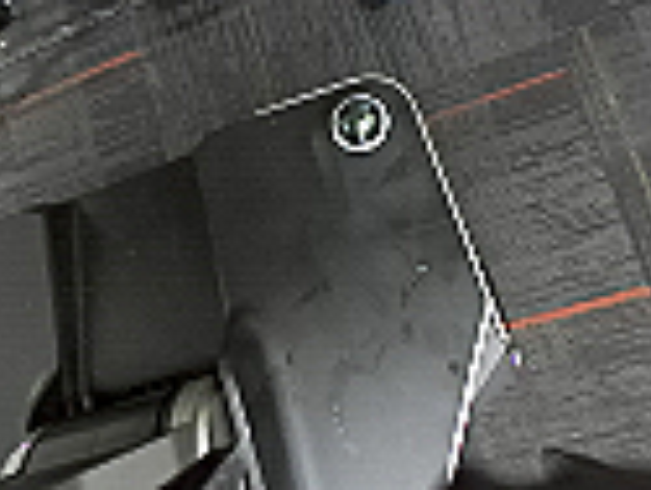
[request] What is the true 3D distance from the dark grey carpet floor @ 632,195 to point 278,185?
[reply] 51.5 cm
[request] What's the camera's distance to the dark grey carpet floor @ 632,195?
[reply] 63.8 cm
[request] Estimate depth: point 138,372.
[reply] 46.1 cm
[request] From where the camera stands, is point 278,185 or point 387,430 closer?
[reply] point 387,430
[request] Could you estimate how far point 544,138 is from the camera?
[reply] 66.4 cm
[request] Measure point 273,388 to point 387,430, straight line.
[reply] 10.3 cm
